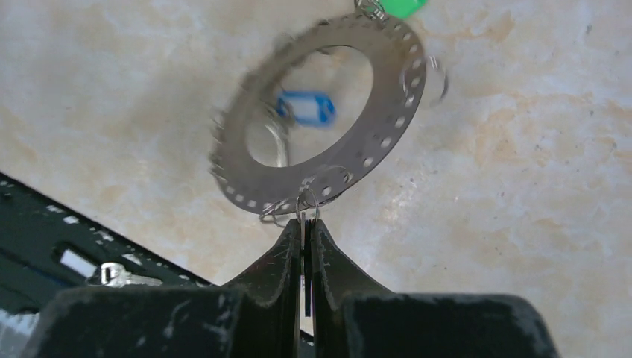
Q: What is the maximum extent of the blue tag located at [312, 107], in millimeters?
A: Looks like 43 millimeters.
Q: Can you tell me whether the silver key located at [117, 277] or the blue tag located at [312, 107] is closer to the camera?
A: I'd say the blue tag.
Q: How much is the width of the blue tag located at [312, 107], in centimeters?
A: Roughly 2.4 centimeters.
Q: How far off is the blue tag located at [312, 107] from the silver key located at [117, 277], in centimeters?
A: Approximately 22.1 centimeters.
